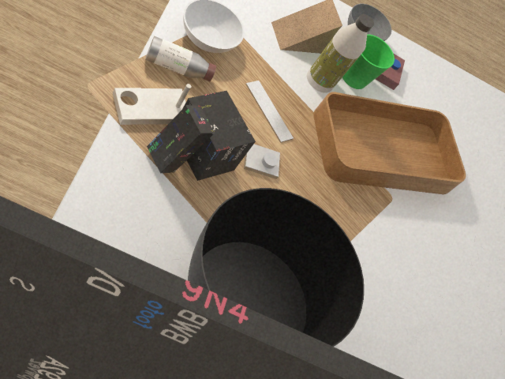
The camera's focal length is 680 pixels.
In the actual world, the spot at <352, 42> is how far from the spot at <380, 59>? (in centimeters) 15.8 cm
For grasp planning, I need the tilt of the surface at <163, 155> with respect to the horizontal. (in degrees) 71°
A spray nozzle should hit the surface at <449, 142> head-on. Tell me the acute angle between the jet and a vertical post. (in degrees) 89°
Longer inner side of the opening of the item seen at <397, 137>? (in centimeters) 27.4 cm
